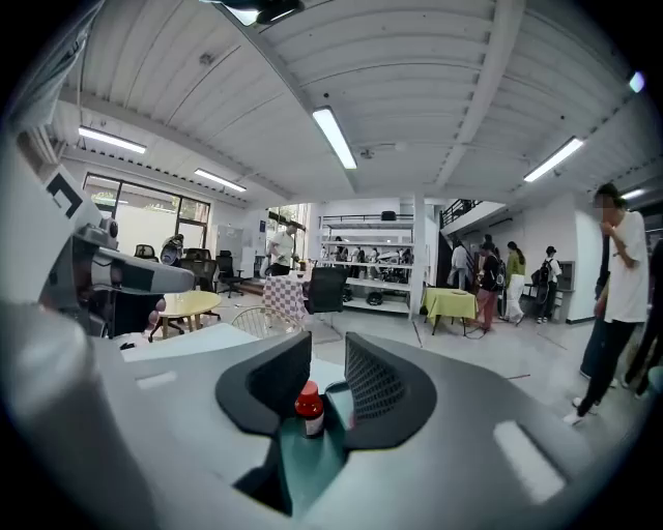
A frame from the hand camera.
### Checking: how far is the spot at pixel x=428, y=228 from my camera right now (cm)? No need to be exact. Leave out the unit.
488

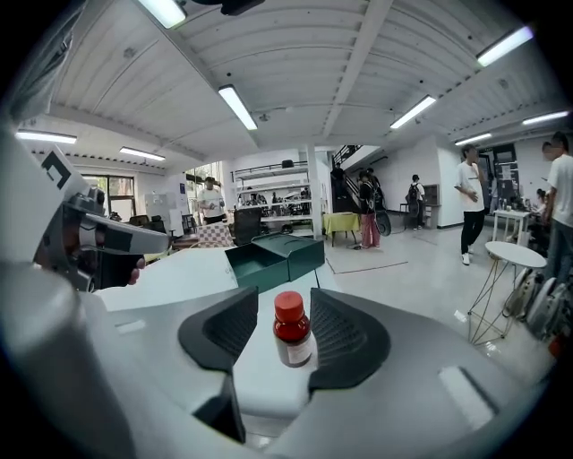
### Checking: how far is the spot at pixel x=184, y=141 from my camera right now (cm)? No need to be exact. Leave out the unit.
266

